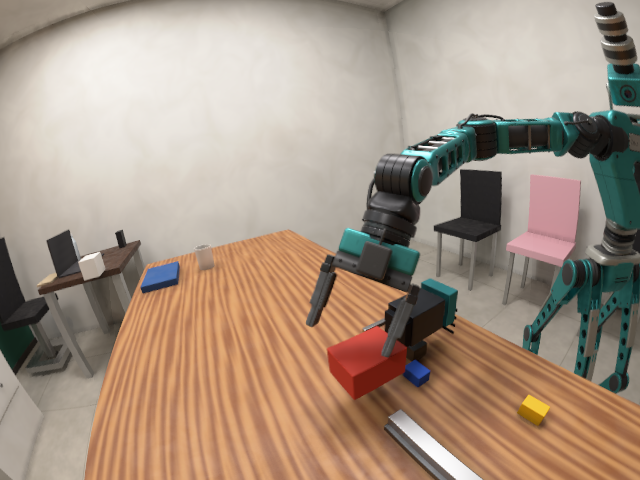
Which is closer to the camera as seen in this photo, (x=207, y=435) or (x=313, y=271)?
(x=207, y=435)

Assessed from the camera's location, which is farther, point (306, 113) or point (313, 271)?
point (306, 113)

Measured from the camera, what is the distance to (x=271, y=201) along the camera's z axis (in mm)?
2443

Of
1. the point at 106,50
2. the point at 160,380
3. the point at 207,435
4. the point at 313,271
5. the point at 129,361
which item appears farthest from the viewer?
the point at 106,50

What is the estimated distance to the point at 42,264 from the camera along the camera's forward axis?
59.74 inches

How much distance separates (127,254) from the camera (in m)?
1.50

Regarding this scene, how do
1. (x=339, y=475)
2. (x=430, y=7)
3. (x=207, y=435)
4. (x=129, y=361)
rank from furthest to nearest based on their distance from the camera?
(x=430, y=7) > (x=129, y=361) > (x=207, y=435) > (x=339, y=475)

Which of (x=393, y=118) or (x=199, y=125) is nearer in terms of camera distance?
(x=199, y=125)

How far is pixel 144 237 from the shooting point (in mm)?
1980

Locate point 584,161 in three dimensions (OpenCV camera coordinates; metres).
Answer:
(1.948, -0.578, 1.251)

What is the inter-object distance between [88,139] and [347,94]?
251.3cm

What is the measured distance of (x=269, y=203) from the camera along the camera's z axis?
243.8 centimetres

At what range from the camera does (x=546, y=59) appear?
1.23 m

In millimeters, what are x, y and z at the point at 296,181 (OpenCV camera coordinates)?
(-222, -552, 2509)

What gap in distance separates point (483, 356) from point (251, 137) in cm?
232.1

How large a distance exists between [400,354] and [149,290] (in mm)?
907

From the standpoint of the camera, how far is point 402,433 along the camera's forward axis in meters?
0.28

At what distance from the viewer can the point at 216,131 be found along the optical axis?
2075 mm

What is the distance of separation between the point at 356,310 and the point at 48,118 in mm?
2785

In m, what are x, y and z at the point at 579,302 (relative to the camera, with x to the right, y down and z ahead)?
(0.776, 0.187, 0.528)

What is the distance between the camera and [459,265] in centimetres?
241.5

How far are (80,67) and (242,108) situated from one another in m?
1.63

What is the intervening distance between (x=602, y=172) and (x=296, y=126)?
236.9cm
